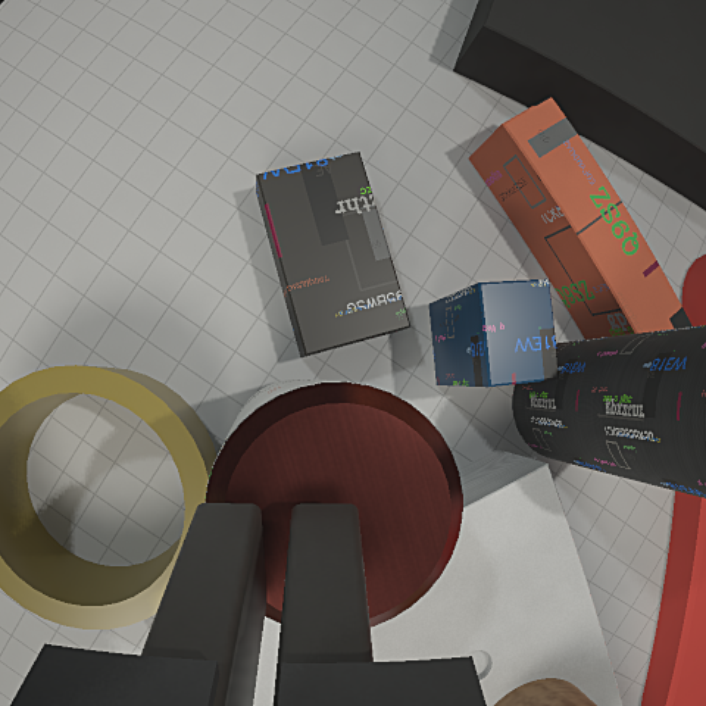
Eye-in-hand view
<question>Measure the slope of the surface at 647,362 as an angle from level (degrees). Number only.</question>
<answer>90</answer>
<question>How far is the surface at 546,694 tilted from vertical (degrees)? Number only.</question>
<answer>0</answer>
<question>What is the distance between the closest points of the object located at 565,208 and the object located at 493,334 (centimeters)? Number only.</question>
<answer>3.2</answer>
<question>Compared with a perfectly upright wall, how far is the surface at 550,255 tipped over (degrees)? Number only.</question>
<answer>0</answer>
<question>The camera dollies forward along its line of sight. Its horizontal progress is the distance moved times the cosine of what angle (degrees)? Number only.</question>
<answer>81</answer>
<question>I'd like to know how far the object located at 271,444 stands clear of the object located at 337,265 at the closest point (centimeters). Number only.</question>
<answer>0.9</answer>
